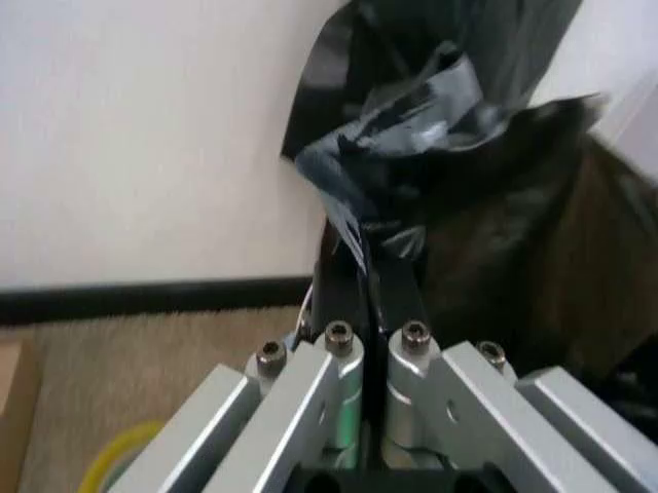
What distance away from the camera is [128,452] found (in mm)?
344

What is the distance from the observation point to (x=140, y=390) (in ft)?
1.307

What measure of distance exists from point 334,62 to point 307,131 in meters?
0.058

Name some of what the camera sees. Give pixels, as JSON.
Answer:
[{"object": "yellow tape roll", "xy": [116, 463]}]

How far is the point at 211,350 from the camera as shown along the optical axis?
1.451 ft

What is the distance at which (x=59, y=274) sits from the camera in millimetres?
366

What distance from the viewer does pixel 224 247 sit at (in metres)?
0.397

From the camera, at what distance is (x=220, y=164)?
1.127 ft

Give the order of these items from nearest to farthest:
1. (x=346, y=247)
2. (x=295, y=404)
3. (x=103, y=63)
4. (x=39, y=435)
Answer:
(x=295, y=404) → (x=346, y=247) → (x=103, y=63) → (x=39, y=435)

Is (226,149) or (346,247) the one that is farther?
(226,149)

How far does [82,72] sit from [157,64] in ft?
0.196

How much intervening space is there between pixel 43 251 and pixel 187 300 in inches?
5.98

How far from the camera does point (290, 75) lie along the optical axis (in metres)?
0.315

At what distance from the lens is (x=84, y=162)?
1.025ft

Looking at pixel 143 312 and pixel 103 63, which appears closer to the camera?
pixel 103 63

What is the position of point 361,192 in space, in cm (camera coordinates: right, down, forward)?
(1.2, -1.5, 12.1)

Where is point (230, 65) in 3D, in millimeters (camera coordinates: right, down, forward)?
(-89, -123, 298)
